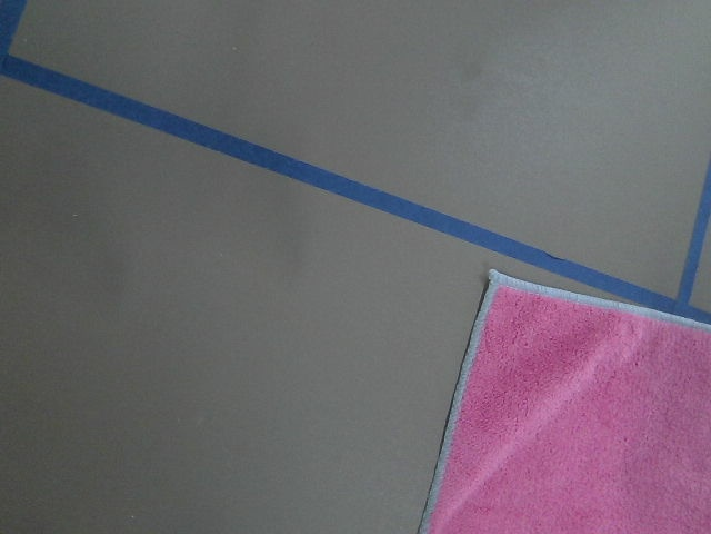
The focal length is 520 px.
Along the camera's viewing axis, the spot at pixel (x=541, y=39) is 29.7 cm out.
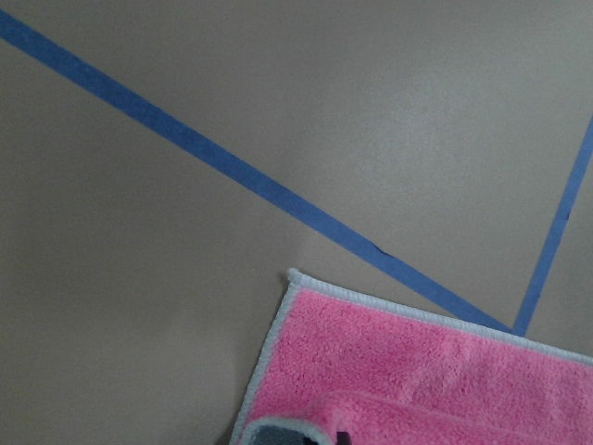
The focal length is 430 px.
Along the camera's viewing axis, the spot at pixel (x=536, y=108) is 25.3 cm out.
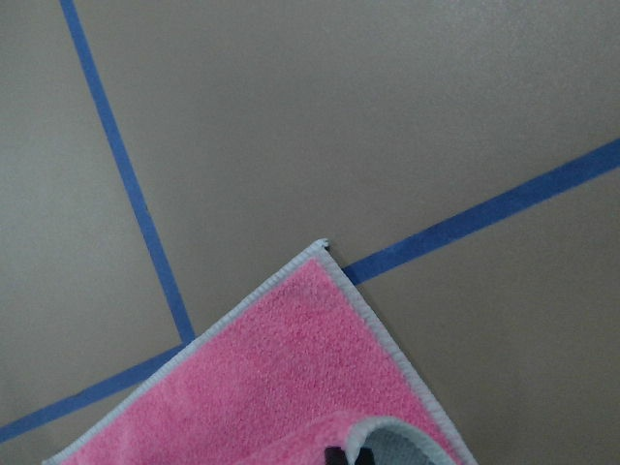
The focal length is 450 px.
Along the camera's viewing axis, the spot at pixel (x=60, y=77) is 29.5 cm out.
